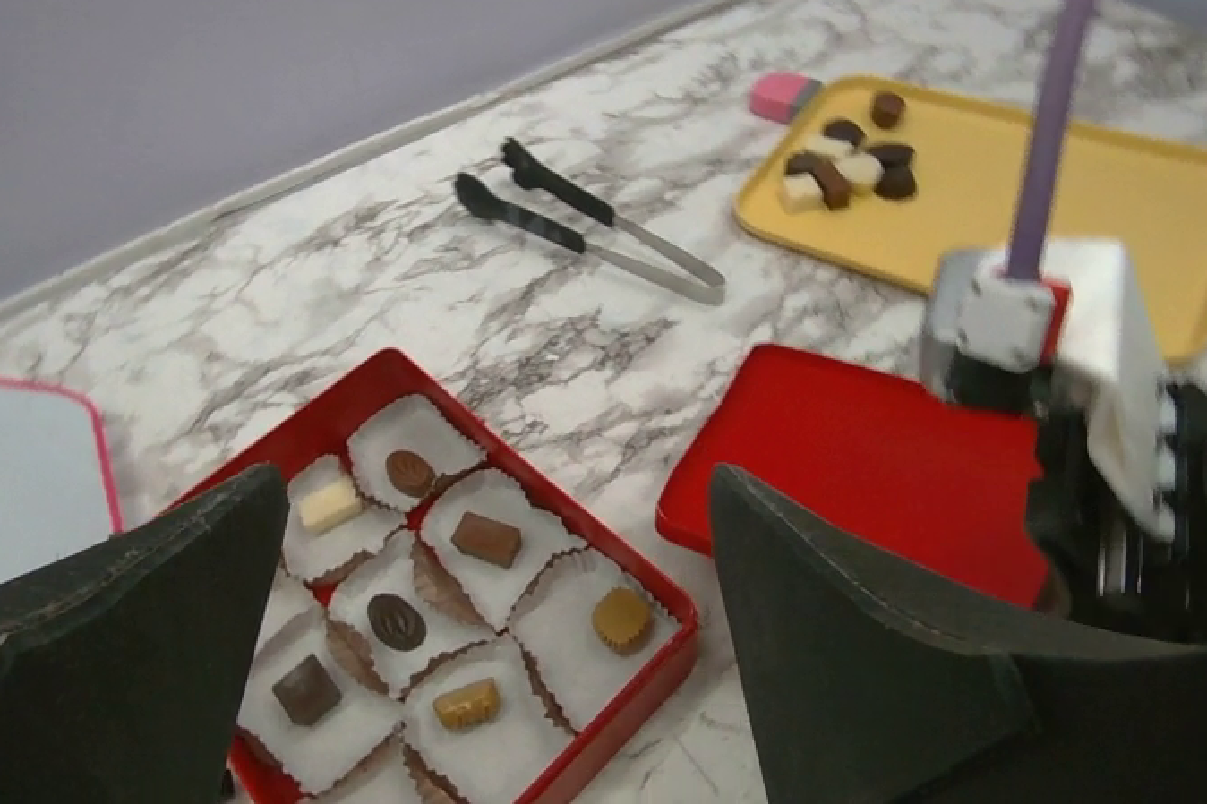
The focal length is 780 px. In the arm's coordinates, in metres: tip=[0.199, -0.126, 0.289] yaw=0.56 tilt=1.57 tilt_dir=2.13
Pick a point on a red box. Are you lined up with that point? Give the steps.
Red box: pixel (384, 378)
Spot straight below the gripper: (613, 797)
Gap right in the picture ≈ -0.123 m
Gap up in the picture ≈ 0.237 m
Picture right, in the arm's axes = (cos(yaw), sin(yaw)) = (cos(0.56), sin(0.56)) = (0.847, 0.531)
Picture up, in the arm's axes = (-sin(yaw), cos(yaw)) = (-0.531, 0.847)
Move = gap right · picture right + gap up · picture up = -0.123 · (0.847, 0.531) + 0.237 · (-0.531, 0.847) = (-0.230, 0.135) m
Target = tip + move = (0.199, -0.126) + (-0.230, 0.135) = (-0.031, 0.009) m
Length of the move = √((-0.230)² + 0.135²) = 0.267 m
Lined up (within 0.02 m)? 0.267 ≥ 0.02, so no
